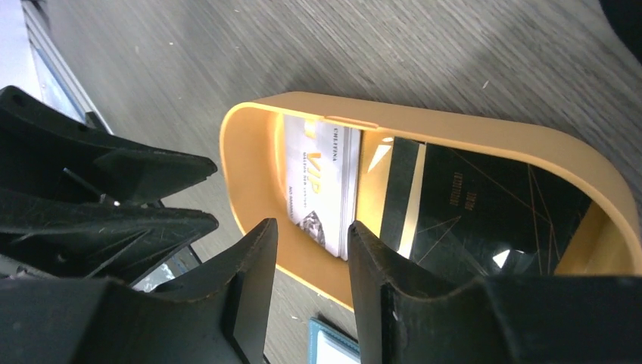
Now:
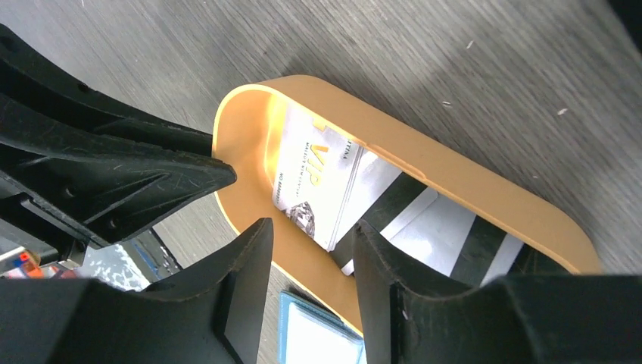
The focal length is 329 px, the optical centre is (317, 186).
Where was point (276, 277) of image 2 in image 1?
[305, 303]
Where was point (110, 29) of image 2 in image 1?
[158, 71]
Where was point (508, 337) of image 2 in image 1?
on the gripper
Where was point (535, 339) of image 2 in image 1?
on the gripper
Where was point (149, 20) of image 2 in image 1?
[190, 63]
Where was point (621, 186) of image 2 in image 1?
out of view
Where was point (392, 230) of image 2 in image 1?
hidden
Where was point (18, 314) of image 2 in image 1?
on the gripper
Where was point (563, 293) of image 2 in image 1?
on the gripper
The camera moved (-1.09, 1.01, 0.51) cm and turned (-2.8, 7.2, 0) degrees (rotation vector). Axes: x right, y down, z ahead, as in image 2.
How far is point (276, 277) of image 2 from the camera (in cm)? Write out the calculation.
In image 1: (305, 303)
Lens distortion: small
Without the rotation = (305, 303) rotated by (2.8, -7.2, 0) degrees = (264, 286)
Parallax in x = 264 - 276 = -12 px
Pixels from centre = 264 - 317 = -53 px
Depth = (focal length × move right - pixels from centre × move ahead) / parallax = (329 × (-1.09) - (-53) × 0.51) / (-12) = (-358.61 - (-27.03)) / (-12) = -331.58 / (-12) = 27.6 cm
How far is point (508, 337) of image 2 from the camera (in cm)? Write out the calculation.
In image 1: it moves with the camera, so can't triangulate
Depth by eye ≈ 3.5 cm
